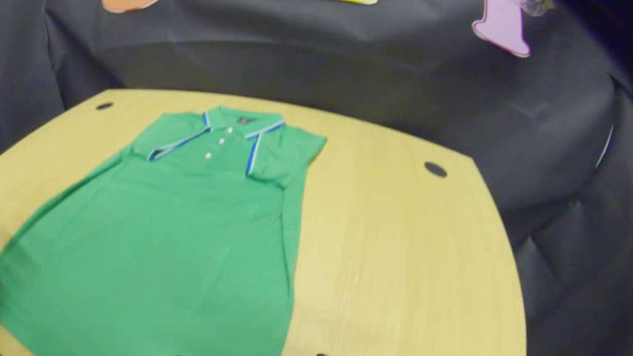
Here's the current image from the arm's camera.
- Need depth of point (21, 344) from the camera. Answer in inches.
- It's roughly 4 in from the lens.
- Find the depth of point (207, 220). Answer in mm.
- 327 mm or so.
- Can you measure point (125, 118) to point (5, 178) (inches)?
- My estimate is 13 in.
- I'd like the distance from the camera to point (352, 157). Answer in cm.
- About 54 cm from the camera.
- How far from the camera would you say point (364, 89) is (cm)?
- About 67 cm from the camera.
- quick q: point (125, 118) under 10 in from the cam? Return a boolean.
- false
